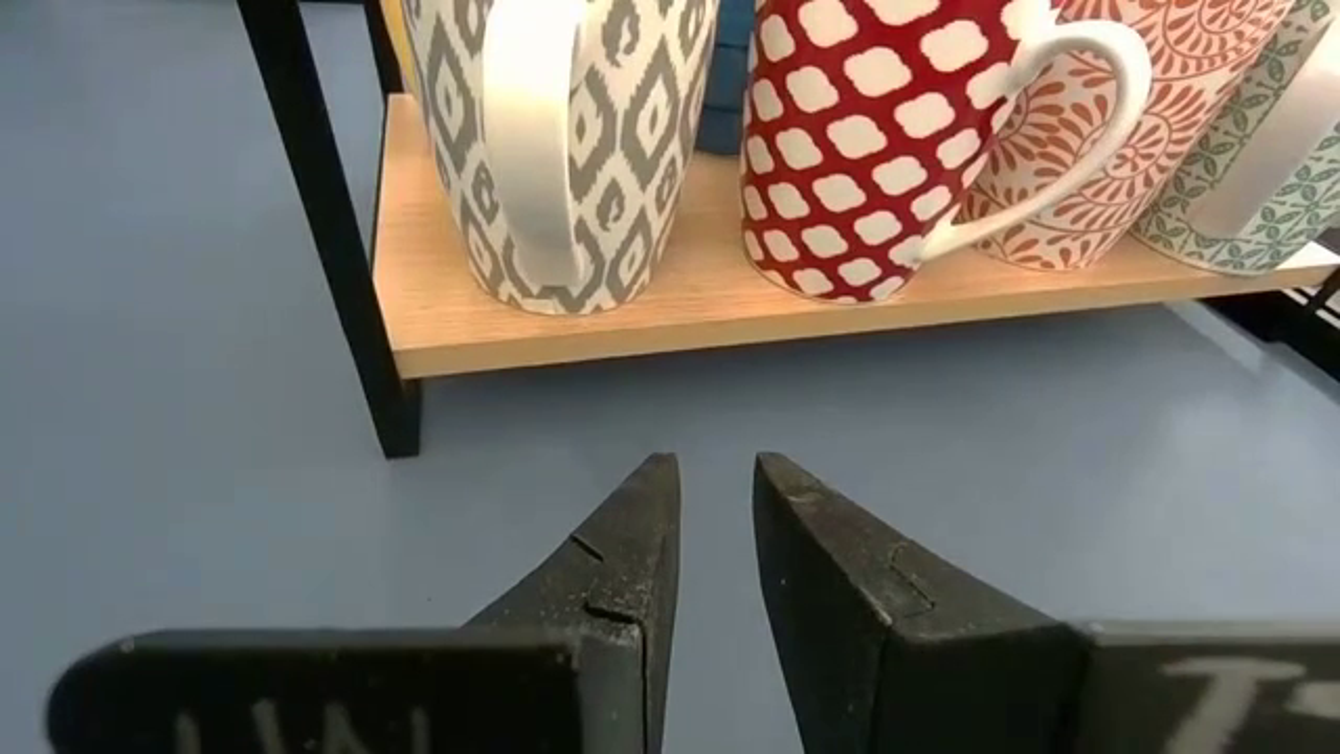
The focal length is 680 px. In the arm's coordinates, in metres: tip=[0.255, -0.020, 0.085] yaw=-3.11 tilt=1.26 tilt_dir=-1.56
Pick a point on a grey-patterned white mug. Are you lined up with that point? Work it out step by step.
Grey-patterned white mug: at (560, 80)
Spot straight below the gripper: (681, 743)
Gap right in the image ≈ -0.037 m
Gap up in the image ≈ 0.079 m
Image right, in the arm's axes = (cos(yaw), sin(yaw)) = (cos(-3.11), sin(-3.11)) = (-1.000, -0.032)
Image up, in the arm's axes = (-sin(yaw), cos(yaw)) = (0.032, -1.000)
Move = gap right × image right + gap up × image up = -0.037 × (-1.000, -0.032) + 0.079 × (0.032, -1.000) = (0.040, -0.078) m
New position = tip + move = (0.255, -0.020) + (0.040, -0.078) = (0.295, -0.098) m
Distance to move = √(0.040² + (-0.078)²) = 0.088 m
Lined up (within 0.02 m)? 0.088 ≥ 0.02, so no
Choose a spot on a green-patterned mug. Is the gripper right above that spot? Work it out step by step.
Green-patterned mug: at (1248, 200)
Spot straight below the gripper: (681, 743)
Gap right in the image ≈ 0.201 m
Gap up in the image ≈ 0.157 m
Image right, in the arm's axes = (cos(yaw), sin(yaw)) = (cos(-3.11), sin(-3.11)) = (-1.000, -0.032)
Image up, in the arm's axes = (-sin(yaw), cos(yaw)) = (0.032, -1.000)
Move = gap right × image right + gap up × image up = 0.201 × (-1.000, -0.032) + 0.157 × (0.032, -1.000) = (-0.196, -0.163) m
New position = tip + move = (0.255, -0.020) + (-0.196, -0.163) = (0.059, -0.183) m
Distance to move = √((-0.196)² + (-0.163)²) = 0.255 m
Lined up (within 0.02 m)? 0.255 ≥ 0.02, so no
